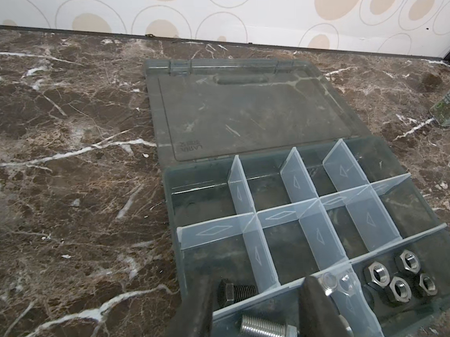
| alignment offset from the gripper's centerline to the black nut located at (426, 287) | right: 205 mm / down: 199 mm |
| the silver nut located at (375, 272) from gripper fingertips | 272 mm |
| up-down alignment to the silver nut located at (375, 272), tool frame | down: 178 mm |
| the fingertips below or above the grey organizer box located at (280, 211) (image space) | below |
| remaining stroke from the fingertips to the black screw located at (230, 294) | 96 mm |
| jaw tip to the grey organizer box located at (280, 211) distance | 184 mm |
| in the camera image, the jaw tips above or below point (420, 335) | above |
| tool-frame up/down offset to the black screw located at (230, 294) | down: 135 mm |
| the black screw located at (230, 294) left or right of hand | left |
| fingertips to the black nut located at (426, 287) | 320 mm |
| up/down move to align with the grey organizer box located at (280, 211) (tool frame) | down: 96 mm |
